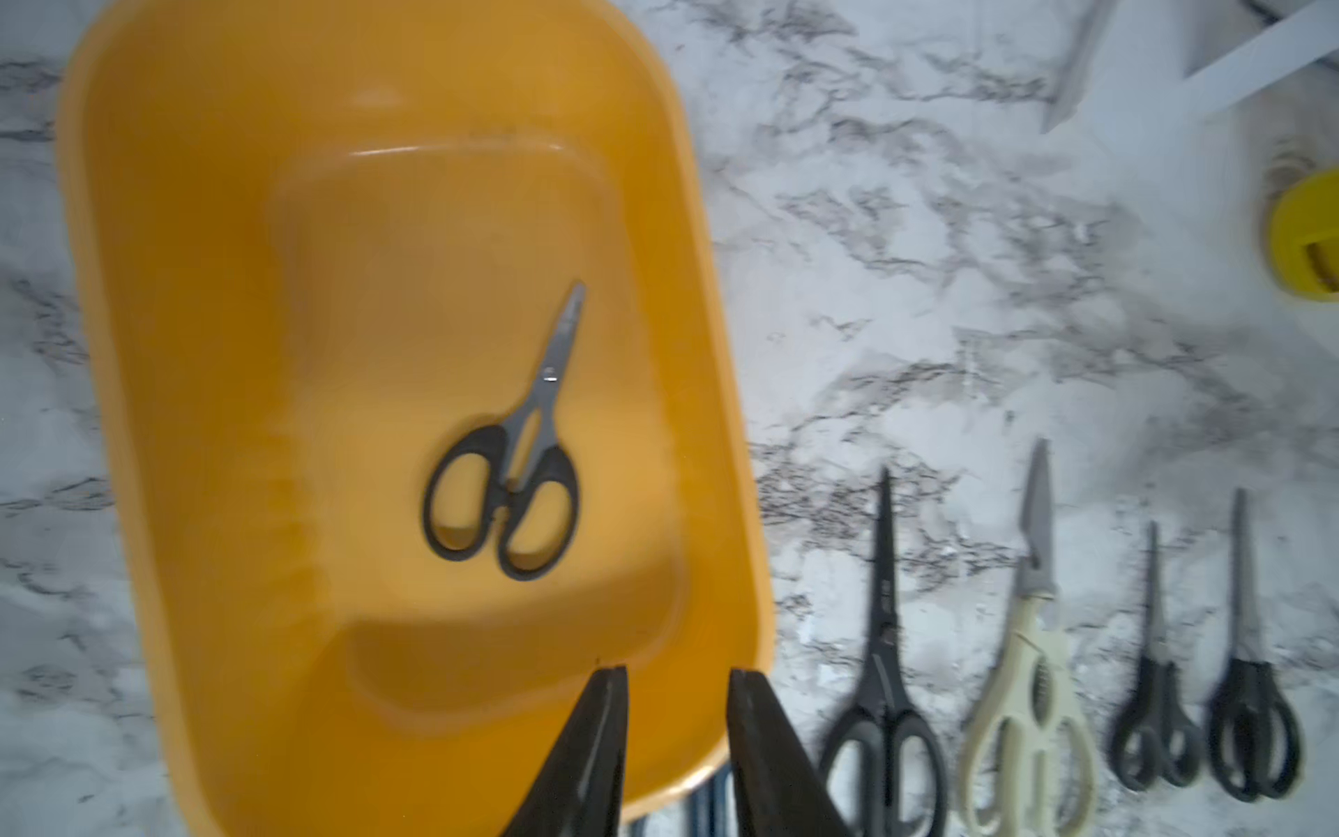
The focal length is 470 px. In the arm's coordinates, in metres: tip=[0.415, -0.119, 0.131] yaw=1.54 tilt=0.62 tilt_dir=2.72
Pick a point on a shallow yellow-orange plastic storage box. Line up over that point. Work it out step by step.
Shallow yellow-orange plastic storage box: at (351, 181)
Going straight down, the gripper lands at: (609, 576)
Error right in the picture: about -0.103 m
Error up in the picture: about 0.150 m
Picture right, in the arm's axes = (cos(yaw), sin(yaw)) = (cos(1.54), sin(1.54)) = (0.031, 1.000)
Picture up, in the arm's axes = (-sin(yaw), cos(yaw)) = (-1.000, 0.031)
Move = error right * picture right + error up * picture up = -0.103 * (0.031, 1.000) + 0.150 * (-1.000, 0.031) = (-0.153, -0.098) m
Target = tip + move = (0.415, -0.119) + (-0.153, -0.098) = (0.262, -0.217) m
Length of the move = sqrt((-0.153)^2 + (-0.098)^2) = 0.182 m
Lined up before the move (within 0.02 m)? 0.182 >= 0.02, so no
